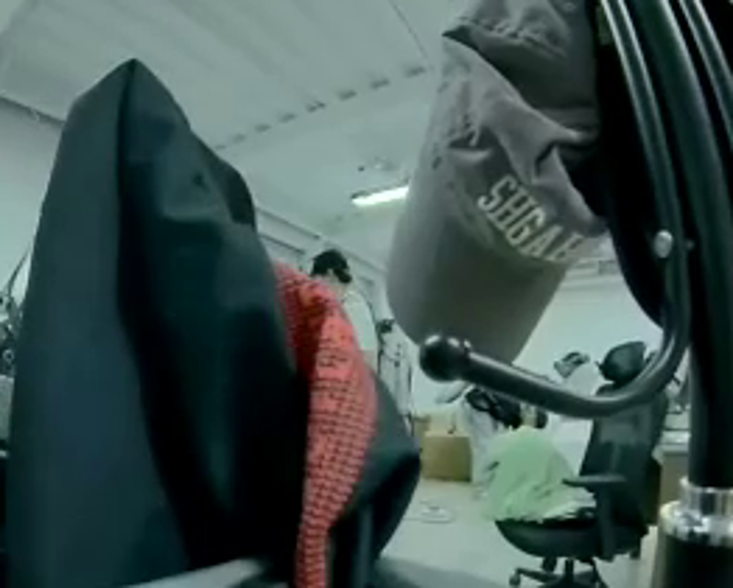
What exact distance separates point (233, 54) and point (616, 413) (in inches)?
107.58

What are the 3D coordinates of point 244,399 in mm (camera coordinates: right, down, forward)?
(-32, 27, 105)

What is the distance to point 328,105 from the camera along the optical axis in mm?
2825

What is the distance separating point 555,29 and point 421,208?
0.132 meters

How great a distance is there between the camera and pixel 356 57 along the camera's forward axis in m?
2.408

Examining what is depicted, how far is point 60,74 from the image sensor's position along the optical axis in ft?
6.973

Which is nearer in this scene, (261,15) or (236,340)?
(236,340)

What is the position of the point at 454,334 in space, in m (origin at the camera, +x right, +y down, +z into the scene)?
(0.056, 0.025, 0.262)

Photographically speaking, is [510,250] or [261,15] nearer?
[510,250]

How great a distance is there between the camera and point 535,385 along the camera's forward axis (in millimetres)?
165

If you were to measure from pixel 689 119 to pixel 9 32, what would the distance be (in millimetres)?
2927

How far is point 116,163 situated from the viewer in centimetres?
11.5

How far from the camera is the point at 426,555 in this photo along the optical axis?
2218mm

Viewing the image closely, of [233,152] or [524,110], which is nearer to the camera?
[524,110]

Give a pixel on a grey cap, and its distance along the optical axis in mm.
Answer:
(516, 203), 211 mm

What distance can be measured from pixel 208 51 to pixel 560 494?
2937 mm

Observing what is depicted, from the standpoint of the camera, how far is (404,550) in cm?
234.1

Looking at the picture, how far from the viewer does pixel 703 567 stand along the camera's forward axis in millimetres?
133
